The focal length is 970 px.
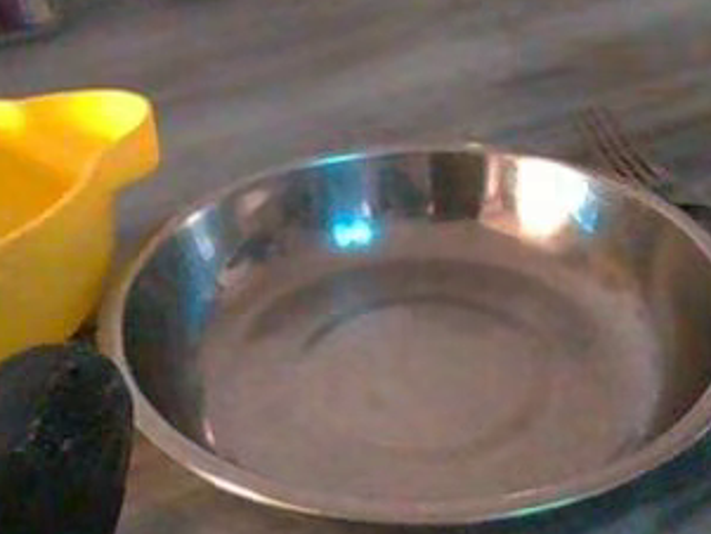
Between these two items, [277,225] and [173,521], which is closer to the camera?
[173,521]

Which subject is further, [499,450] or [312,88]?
[312,88]

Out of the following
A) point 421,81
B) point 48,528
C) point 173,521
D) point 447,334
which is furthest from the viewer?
point 421,81

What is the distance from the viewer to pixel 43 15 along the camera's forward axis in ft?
1.65

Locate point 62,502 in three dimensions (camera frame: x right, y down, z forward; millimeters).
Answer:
(-25, 20, 80)

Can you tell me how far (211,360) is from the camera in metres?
0.25

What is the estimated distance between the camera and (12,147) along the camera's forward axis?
0.953ft

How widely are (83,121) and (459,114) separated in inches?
6.50

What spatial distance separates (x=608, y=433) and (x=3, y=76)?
34.8 centimetres

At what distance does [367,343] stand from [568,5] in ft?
0.99

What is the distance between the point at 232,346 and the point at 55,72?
259 millimetres

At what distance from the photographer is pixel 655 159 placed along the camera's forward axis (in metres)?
0.35

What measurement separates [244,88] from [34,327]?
22.3 cm

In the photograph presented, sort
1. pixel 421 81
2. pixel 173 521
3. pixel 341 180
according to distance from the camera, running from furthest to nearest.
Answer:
1. pixel 421 81
2. pixel 341 180
3. pixel 173 521

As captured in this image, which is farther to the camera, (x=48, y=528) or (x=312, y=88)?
(x=312, y=88)

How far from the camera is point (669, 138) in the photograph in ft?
1.21

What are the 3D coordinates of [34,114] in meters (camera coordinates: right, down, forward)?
(-0.095, -0.045, 0.287)

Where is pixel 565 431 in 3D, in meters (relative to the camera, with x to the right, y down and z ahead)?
(0.052, 0.040, 0.233)

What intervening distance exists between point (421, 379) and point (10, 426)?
0.18 metres

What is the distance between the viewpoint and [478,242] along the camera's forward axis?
0.955 ft

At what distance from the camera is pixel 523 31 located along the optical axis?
1.563 feet

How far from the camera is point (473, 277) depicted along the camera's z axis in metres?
0.28

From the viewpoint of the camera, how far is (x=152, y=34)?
49.8cm
